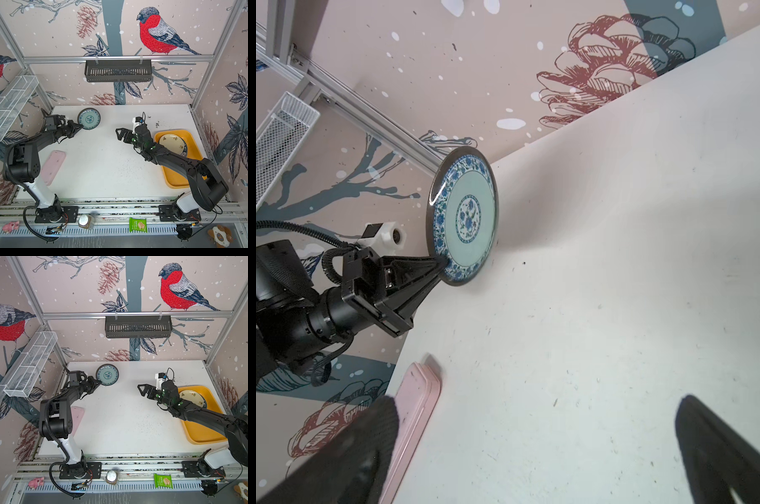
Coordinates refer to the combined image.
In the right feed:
Tell me which way, left or right, the TCP should go for the pink flat tray at (415, 419). Use a full sentence.
To line up with the pink flat tray at (415, 419), the gripper must shift left.
Still short of the pink flat tray at (415, 419) after the jaws advance 100 millimeters straight ahead? Return a boolean.
True
